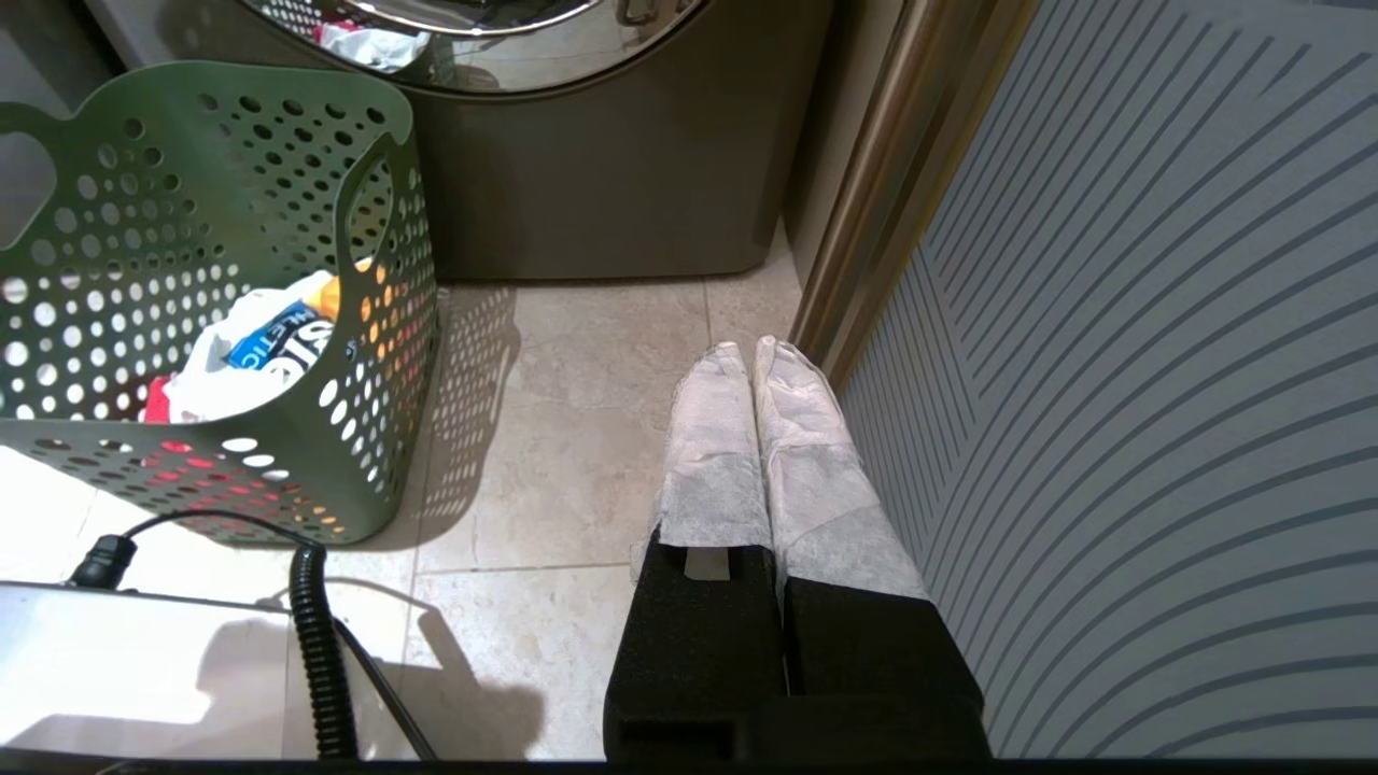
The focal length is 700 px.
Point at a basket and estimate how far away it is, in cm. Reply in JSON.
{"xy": [216, 270], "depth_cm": 75.5}
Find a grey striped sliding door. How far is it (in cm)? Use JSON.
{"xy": [1129, 376], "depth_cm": 24.0}
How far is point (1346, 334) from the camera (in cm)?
17.2
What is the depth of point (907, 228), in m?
0.394
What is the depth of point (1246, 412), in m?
0.198
